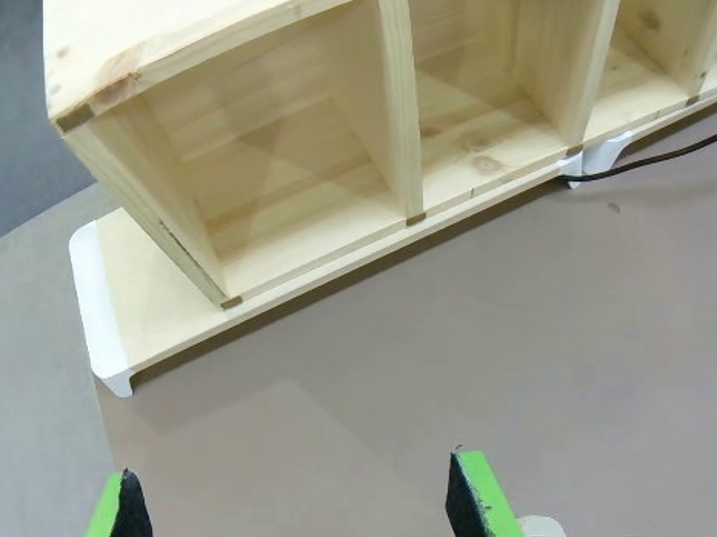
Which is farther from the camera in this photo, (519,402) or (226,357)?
(226,357)

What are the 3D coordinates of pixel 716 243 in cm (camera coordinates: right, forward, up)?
(40.4, 54.1, 3.5)

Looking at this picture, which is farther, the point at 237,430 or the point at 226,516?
the point at 237,430

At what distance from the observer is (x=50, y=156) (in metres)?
1.536

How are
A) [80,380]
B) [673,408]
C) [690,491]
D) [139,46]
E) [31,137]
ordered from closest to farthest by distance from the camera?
[139,46] < [690,491] < [673,408] < [80,380] < [31,137]

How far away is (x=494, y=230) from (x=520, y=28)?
0.701 feet

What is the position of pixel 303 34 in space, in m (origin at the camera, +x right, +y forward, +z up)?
(-0.051, 0.513, 0.230)

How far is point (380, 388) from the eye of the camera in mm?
525

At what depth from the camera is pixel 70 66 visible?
28.7cm

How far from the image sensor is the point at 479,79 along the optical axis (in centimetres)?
58.9

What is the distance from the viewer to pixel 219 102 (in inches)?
21.28

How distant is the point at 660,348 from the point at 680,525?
0.578 feet

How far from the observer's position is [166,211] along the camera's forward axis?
0.398 metres

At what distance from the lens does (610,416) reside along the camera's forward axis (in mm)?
482

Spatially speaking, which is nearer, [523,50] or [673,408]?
[673,408]

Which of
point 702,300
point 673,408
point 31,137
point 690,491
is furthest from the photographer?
point 31,137

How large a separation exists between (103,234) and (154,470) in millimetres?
269

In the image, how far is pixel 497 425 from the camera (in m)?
0.494

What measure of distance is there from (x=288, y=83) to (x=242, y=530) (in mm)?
449

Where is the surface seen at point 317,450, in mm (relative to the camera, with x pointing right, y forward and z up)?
(-38, 506, -171)

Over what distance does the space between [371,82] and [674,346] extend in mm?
389

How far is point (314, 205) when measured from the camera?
0.544 meters

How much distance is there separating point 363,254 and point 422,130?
0.149 metres
